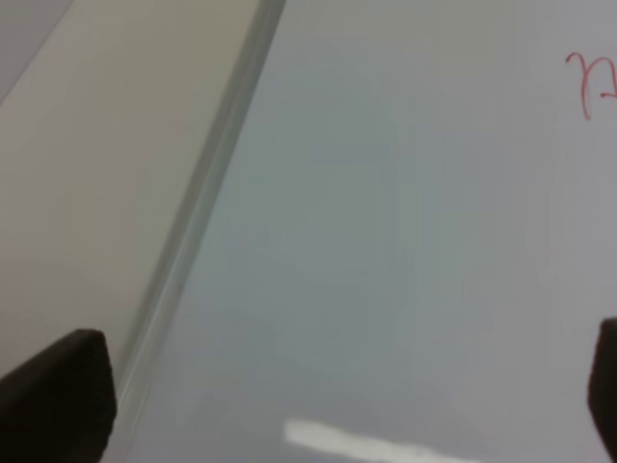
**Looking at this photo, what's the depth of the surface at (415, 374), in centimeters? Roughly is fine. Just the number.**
36

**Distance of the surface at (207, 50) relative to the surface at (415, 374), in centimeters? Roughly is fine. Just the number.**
34

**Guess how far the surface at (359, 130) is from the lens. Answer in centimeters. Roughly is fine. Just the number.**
46

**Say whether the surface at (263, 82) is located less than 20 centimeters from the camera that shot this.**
no

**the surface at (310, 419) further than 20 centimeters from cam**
yes

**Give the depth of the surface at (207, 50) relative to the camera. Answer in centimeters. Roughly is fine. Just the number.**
53

